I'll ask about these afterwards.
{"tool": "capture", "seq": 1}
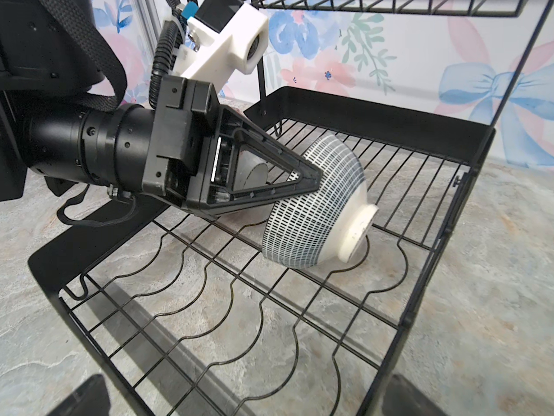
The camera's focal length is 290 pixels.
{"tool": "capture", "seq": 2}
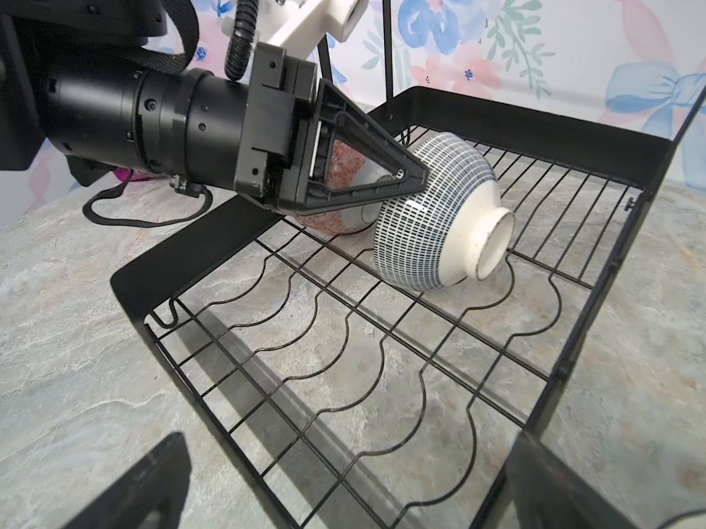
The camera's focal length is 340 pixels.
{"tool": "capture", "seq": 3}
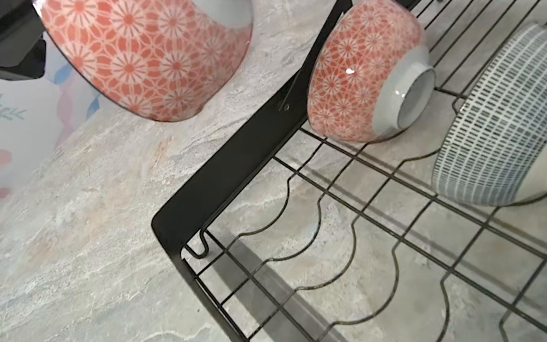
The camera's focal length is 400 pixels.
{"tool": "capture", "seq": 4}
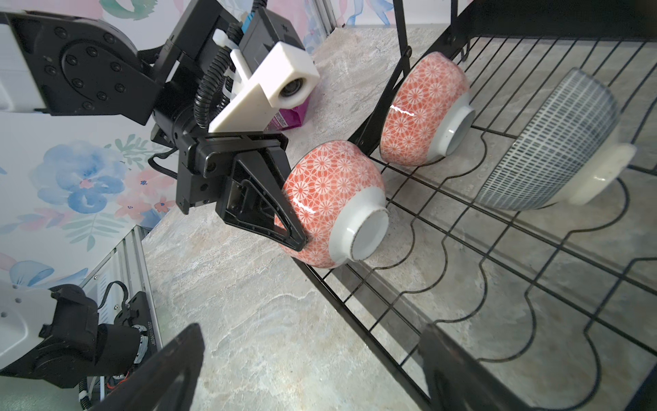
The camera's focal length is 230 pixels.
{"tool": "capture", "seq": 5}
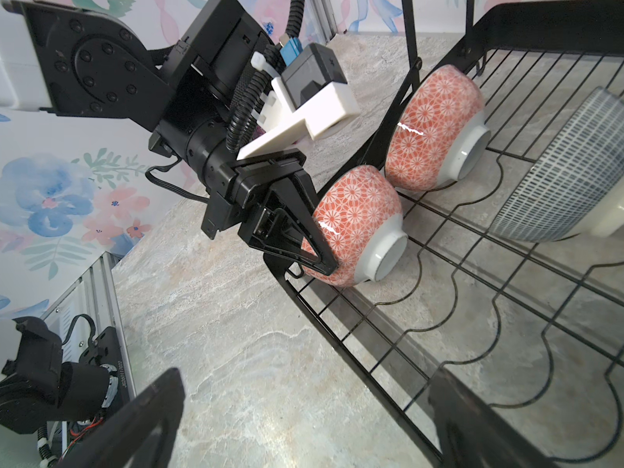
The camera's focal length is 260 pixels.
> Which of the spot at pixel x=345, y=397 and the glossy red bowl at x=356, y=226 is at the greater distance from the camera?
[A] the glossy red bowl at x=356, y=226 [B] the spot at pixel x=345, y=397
B
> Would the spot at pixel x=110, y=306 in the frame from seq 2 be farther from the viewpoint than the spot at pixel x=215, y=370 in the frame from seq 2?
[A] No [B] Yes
B
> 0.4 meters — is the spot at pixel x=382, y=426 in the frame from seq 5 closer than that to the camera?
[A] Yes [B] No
A
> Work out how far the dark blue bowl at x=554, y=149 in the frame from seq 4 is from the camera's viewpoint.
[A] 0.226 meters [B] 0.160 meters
B
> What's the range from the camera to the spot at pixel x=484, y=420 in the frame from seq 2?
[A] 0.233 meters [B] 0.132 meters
A
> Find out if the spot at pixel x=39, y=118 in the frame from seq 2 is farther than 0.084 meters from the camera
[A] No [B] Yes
B
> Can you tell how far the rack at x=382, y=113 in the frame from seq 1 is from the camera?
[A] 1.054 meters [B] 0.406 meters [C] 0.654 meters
B
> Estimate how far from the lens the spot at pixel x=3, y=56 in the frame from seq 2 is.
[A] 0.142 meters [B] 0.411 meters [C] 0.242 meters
A
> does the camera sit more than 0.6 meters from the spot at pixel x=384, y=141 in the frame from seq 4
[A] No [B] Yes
A
